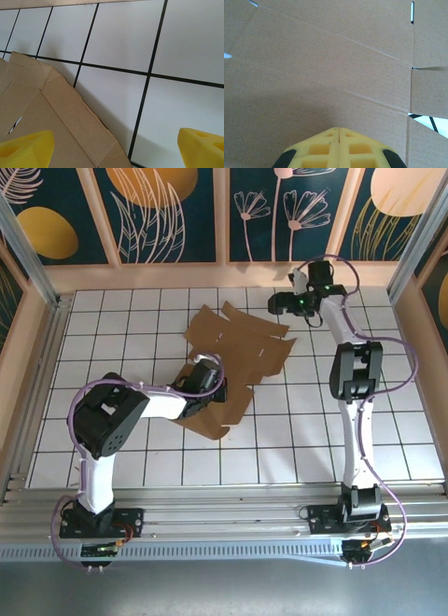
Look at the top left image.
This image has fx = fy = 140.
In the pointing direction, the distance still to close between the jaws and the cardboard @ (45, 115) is 99 mm.
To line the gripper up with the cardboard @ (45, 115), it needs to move 104 mm to the left.
